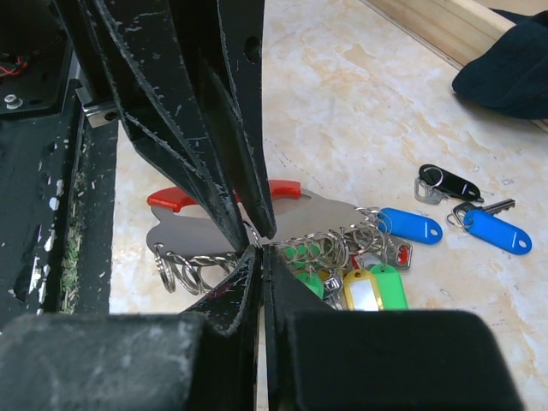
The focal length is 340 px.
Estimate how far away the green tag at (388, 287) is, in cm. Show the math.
Actual size ≈ 1.5 cm
Opposite edges: (380, 291), (402, 283)
Size in pixels = sqrt((402 - 380)^2 + (291 - 283)^2) = 23 px
Depth = focal length * actual size / size in pixels = 340 * 1.5 / 23 = 22.2 cm
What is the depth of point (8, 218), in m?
0.247
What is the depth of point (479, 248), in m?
0.238
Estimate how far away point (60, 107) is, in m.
0.305
